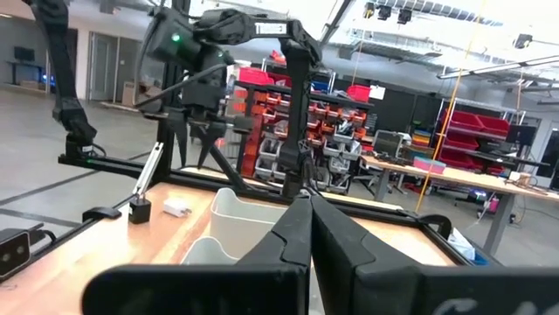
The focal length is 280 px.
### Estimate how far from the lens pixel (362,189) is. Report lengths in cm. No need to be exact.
approx. 353 cm

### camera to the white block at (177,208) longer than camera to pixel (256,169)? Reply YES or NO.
NO

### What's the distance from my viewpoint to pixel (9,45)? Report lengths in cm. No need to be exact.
approx. 461 cm

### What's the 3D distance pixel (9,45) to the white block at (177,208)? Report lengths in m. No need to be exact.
approx. 6.17 m

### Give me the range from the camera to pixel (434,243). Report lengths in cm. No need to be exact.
approx. 69 cm

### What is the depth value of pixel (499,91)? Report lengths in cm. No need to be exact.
approx. 452 cm

